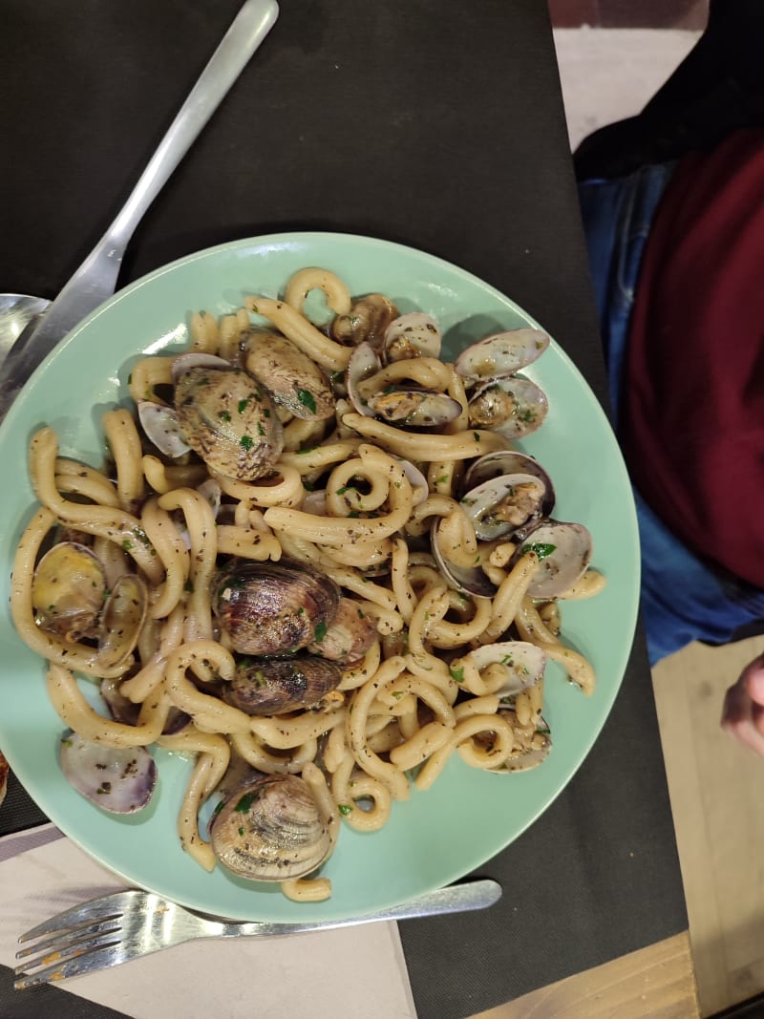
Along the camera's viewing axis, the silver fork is 38.4 centimeters out.
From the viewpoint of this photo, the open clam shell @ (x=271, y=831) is 34.3 centimeters away.
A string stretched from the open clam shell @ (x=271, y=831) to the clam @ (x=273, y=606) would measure 8.5 centimeters.
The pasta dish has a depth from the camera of 34.7 centimeters.
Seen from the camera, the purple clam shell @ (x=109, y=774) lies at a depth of 33.8 centimeters.
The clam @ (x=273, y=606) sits 33.7 centimeters from the camera.
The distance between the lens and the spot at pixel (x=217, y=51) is 36.0 centimeters.
